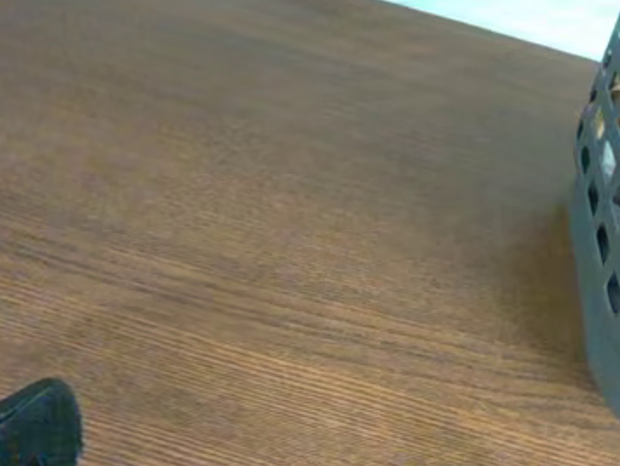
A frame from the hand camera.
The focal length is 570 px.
distance from the surface at (382, 289) to the surface at (398, 63) is roughly 0.250 meters
Measured in 3D, the distance from the surface at (63, 282) to the surface at (270, 4) is 0.342 meters.
The surface at (325, 164) is at a depth of 0.355 meters.
The Euclidean distance from the surface at (155, 456) to the surface at (264, 4) measures 0.410 meters.
Along the camera's viewing axis, the surface at (155, 456) is 0.219 meters out.
Depth-wise, of the surface at (264, 4) and the surface at (382, 289), the nearer is the surface at (382, 289).
Seen from the camera, the surface at (398, 63) lies at a depth of 0.465 meters.
Seen from the camera, the surface at (270, 4) lies at a depth of 0.511 meters.
